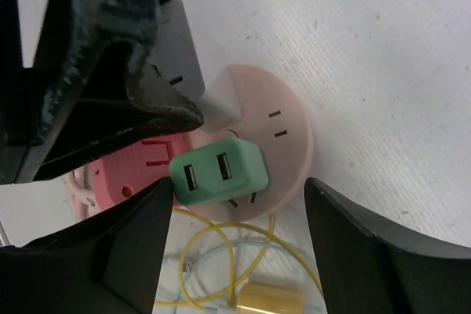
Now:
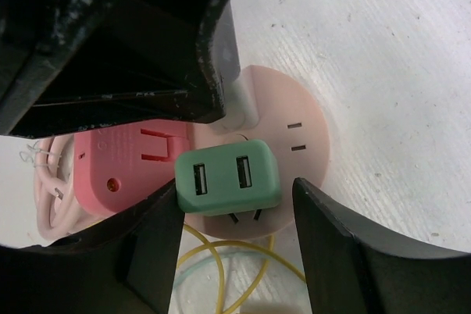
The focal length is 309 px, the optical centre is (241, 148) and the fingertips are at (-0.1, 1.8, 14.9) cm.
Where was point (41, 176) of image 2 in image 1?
[72, 190]
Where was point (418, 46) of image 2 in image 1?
[379, 44]
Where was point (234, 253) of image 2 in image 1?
[239, 232]
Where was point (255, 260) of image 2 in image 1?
[257, 237]
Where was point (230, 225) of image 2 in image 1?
[231, 209]
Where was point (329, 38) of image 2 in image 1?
[299, 44]
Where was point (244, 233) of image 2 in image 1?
[243, 214]
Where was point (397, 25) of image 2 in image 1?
[360, 26]
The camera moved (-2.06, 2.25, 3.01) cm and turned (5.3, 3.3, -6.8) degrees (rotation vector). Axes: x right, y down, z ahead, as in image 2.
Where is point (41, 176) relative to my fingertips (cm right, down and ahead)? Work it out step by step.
In image 1: (72, 190)
Lens distortion: small
Without the rotation = (72, 190) rotated by (-5.3, -3.3, 6.8) degrees = (40, 199)
Shift in y = 199 - 176 = 23 px
Pixels from centre = 199 - 148 = 51 px
Depth = (focal length × move down - pixels from centre × move ahead) / shift = (309 × 2.25 - 51 × 3.01) / 23 = (695.25 - 153.51) / 23 = 541.74 / 23 = 23.6 cm
Right of the camera ≈ -15.5 cm
Down from the camera ≈ 2.2 cm
Offset = (right, down, depth) - fingertips = (-15.5, 2.2, 23.6) - (-0.1, 1.8, 14.9) = (-15.4, 0.4, 8.7) cm
Would closing now pinch that exact spot? no
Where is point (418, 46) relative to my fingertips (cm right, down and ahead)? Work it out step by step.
In image 1: (379, 44)
Lens distortion: small
Without the rotation = (379, 44) rotated by (-5.3, -3.3, 6.8) degrees = (364, 92)
Shift in x = 364 - 418 = -54 px
Pixels from centre = 364 - 241 = 123 px
Depth = (focal length × move right - pixels from centre × move ahead) / shift = (309 × (-2.06) - 123 × 3.01) / (-54) = (-636.54 - 370.23) / (-54) = -1006.77 / (-54) = 18.6 cm
Right of the camera ≈ 10.8 cm
Down from the camera ≈ -6.3 cm
Offset = (right, down, depth) - fingertips = (10.8, -6.3, 18.6) - (-0.1, 1.8, 14.9) = (10.9, -8.1, 3.7) cm
Would closing now pinch that exact spot? no
